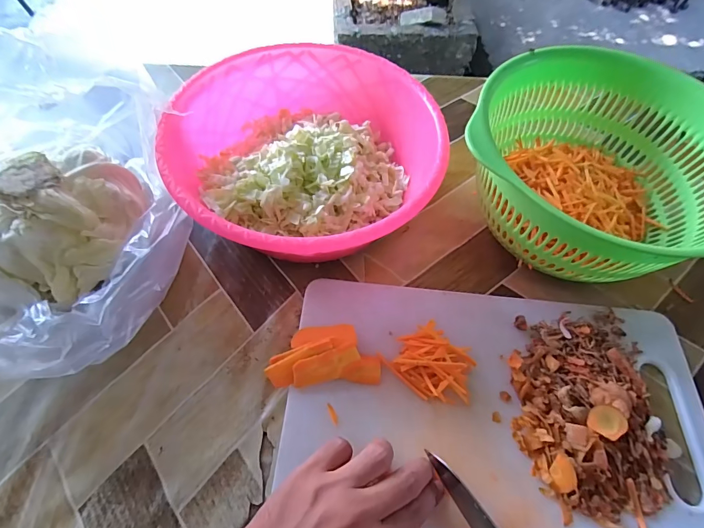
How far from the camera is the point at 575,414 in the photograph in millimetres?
289

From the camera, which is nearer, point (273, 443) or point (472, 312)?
point (273, 443)

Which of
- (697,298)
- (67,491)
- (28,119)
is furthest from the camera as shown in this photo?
(697,298)

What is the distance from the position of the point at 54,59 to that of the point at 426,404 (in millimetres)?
391

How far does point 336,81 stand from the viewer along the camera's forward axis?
0.417m

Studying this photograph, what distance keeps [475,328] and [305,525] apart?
7.88 inches

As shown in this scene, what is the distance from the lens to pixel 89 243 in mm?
303

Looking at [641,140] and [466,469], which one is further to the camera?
[641,140]

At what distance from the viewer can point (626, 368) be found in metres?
0.315

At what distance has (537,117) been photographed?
1.320ft

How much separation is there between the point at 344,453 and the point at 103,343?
0.597 ft

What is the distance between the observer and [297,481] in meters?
0.234

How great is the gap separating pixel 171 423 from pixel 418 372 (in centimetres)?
19.4

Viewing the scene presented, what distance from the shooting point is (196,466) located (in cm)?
28.0

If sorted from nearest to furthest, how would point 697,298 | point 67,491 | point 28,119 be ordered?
point 67,491
point 28,119
point 697,298

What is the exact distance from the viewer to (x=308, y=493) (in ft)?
0.743

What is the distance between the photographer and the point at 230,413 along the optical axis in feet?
0.979

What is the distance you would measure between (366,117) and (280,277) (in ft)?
0.681

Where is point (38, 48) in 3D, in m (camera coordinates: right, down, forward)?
(-0.232, -0.159, 0.287)

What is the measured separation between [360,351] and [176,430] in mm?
152

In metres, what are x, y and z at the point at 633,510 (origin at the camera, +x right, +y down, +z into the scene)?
(0.197, 0.172, 0.270)

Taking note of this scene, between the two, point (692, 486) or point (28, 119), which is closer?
point (692, 486)

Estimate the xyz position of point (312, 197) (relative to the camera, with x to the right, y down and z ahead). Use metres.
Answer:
(-0.034, -0.057, 0.333)
